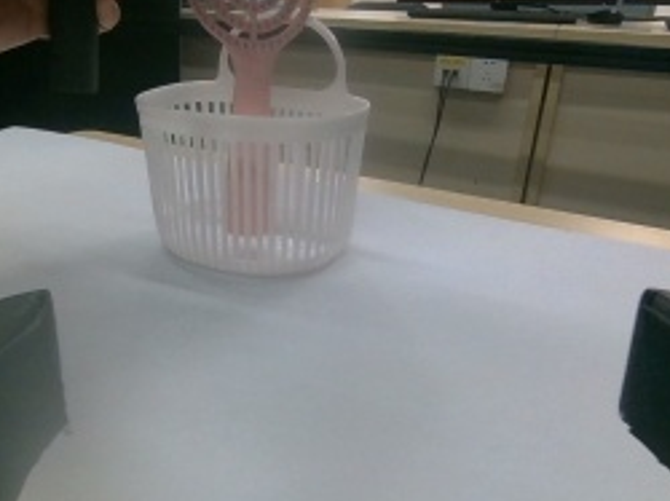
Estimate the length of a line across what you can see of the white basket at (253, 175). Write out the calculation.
Actual span ≈ 12.7 cm
Edges: (147, 170), (362, 136)
Span in pixels = sqrt((362 - 147)^2 + (170 - 136)^2) = 218 px
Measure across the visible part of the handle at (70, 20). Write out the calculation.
Actual span ≈ 2.3 cm
Edges: (50, 21), (99, 20)
Span in pixels = sqrt((99 - 50)^2 + (21 - 20)^2) = 49 px
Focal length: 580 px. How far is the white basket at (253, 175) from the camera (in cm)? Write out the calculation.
Distance = focal length * actual span / span in pixels = 580 * 12.7 / 218 = 33.8 cm
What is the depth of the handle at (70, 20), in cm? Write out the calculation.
Distance = focal length * actual span / span in pixels = 580 * 2.3 / 49 = 27.2 cm
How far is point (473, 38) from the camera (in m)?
1.36
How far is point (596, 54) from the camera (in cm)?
125.9
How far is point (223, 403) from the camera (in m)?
0.24
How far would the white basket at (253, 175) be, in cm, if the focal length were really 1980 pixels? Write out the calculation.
Distance = focal length * actual span / span in pixels = 1980 * 12.7 / 218 = 115.3 cm
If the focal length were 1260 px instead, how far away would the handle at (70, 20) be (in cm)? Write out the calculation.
Distance = focal length * actual span / span in pixels = 1260 * 2.3 / 49 = 59.1 cm
